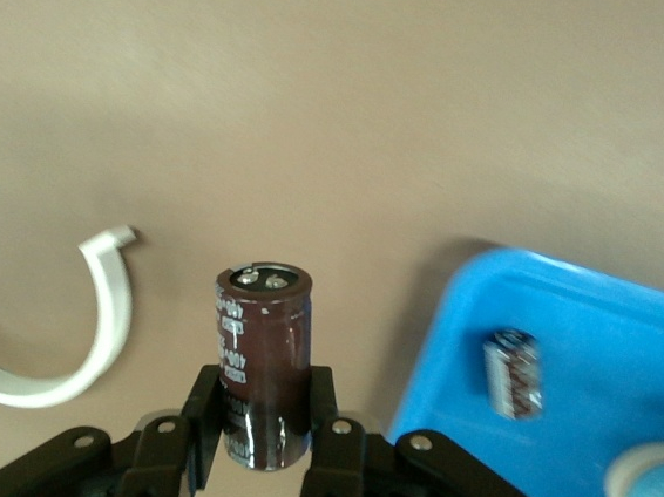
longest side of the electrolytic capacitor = 66 mm
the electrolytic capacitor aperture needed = 28 mm
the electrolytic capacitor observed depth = 133 mm
